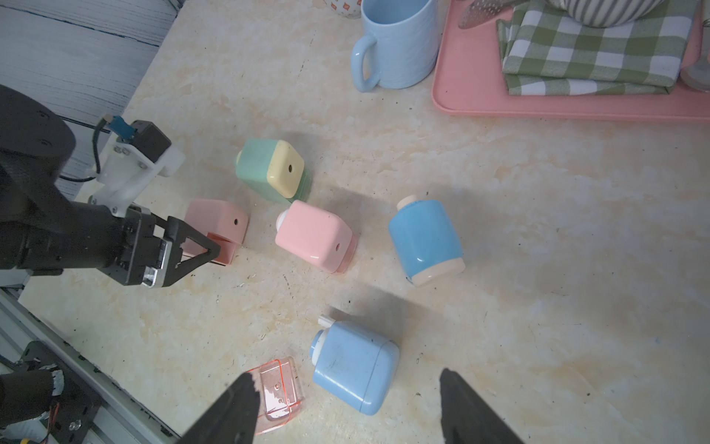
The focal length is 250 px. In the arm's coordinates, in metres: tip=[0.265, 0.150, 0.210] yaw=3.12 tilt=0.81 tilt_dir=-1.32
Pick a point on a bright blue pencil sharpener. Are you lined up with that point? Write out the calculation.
Bright blue pencil sharpener: at (353, 355)
Where the gripper would land, going straight down: (393, 346)
Gap right in the picture ≈ -0.033 m
Gap up in the picture ≈ -0.007 m
Picture right, in the arm's axes = (cos(yaw), sin(yaw)) = (cos(3.12), sin(3.12)) = (-1.000, 0.022)
Picture up, in the arm's axes = (-sin(yaw), cos(yaw)) = (-0.022, -1.000)
Move = gap right × picture right + gap up × picture up = -0.033 × (-1.000, 0.022) + (-0.007) × (-0.022, -1.000) = (0.033, 0.006) m
New position = tip + move = (0.265, 0.150) + (0.033, 0.006) = (0.298, 0.156) m
Length of the move = √(0.033² + 0.006²) = 0.034 m
Lined up (within 0.02 m)? 0.034 ≥ 0.02, so no
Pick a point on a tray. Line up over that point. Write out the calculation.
Tray: at (469, 91)
Where the gripper would land, going straight down: (393, 346)
Gap right in the picture ≈ 0.107 m
Gap up in the picture ≈ 0.289 m
Picture right, in the arm's axes = (cos(yaw), sin(yaw)) = (cos(3.12), sin(3.12)) = (-1.000, 0.022)
Picture up, in the arm's axes = (-sin(yaw), cos(yaw)) = (-0.022, -1.000)
Move = gap right × picture right + gap up × picture up = 0.107 × (-1.000, 0.022) + 0.289 × (-0.022, -1.000) = (-0.113, -0.287) m
New position = tip + move = (0.265, 0.150) + (-0.113, -0.287) = (0.152, -0.137) m
Length of the move = √((-0.113)² + (-0.287)²) = 0.308 m
Lined up already (within 0.02 m)? 0.308 ≥ 0.02, so no
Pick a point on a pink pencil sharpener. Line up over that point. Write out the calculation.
Pink pencil sharpener: at (314, 233)
Where the gripper would land, going straight down: (393, 346)
Gap right in the picture ≈ -0.074 m
Gap up in the picture ≈ 0.098 m
Picture right, in the arm's axes = (cos(yaw), sin(yaw)) = (cos(3.12), sin(3.12)) = (-1.000, 0.022)
Picture up, in the arm's axes = (-sin(yaw), cos(yaw)) = (-0.022, -1.000)
Move = gap right × picture right + gap up × picture up = -0.074 × (-1.000, 0.022) + 0.098 × (-0.022, -1.000) = (0.072, -0.100) m
New position = tip + move = (0.265, 0.150) + (0.072, -0.100) = (0.337, 0.050) m
Length of the move = √(0.072² + (-0.100)²) = 0.123 m
Lined up already (within 0.02 m)? 0.123 ≥ 0.02, so no
